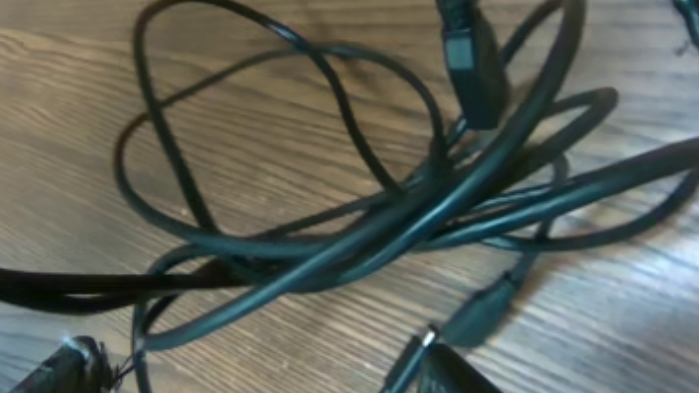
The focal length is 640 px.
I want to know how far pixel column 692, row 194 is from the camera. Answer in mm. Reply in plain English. It's 224 mm away.
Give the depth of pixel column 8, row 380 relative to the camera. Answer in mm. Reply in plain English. 406 mm from the camera.
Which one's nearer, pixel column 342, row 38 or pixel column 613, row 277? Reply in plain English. Pixel column 613, row 277 is closest.
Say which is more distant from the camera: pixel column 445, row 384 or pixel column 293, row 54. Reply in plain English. Pixel column 293, row 54 is further away.
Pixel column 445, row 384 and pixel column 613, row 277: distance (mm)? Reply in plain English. Roughly 168 mm.
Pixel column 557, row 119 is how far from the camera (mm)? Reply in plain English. Roughly 246 mm.
